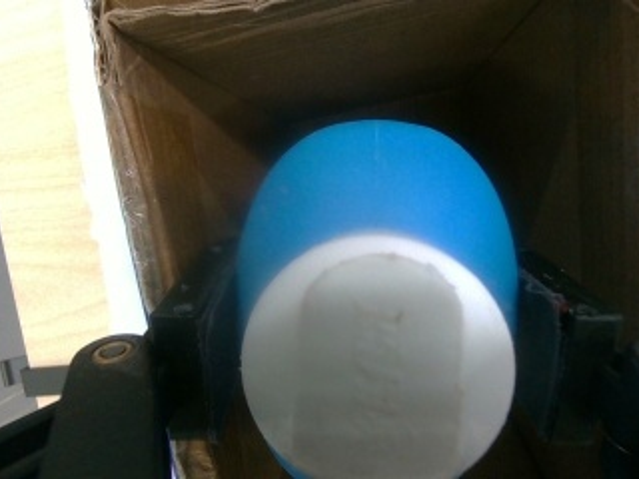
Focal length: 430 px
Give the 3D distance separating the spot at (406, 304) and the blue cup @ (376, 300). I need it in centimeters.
0.4
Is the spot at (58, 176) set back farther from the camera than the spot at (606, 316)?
yes
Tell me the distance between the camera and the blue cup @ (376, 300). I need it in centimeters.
6.1
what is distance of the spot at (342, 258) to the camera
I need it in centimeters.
6.2
